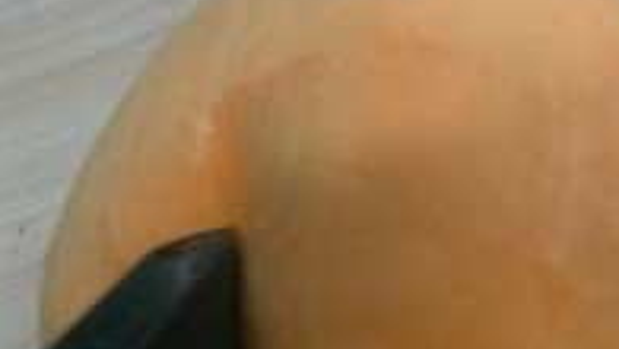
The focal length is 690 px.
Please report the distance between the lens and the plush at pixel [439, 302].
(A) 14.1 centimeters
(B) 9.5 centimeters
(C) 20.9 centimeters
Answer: B
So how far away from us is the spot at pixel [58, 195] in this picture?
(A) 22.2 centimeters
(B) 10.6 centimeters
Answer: A
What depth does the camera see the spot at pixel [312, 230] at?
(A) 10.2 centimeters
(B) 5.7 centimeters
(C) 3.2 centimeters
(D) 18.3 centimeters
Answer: A
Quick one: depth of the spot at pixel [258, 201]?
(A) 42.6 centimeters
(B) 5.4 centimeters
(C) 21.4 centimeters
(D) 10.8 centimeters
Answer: D
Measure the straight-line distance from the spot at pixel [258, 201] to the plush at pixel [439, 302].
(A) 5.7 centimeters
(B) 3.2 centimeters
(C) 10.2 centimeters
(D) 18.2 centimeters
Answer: B
